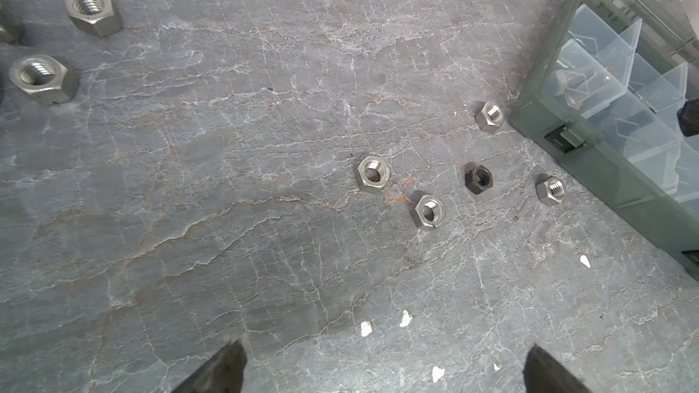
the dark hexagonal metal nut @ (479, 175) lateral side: right
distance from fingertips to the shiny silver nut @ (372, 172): 0.149 meters
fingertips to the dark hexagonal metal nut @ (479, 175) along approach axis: 0.174 meters
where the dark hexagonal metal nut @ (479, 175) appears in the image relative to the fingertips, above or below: above
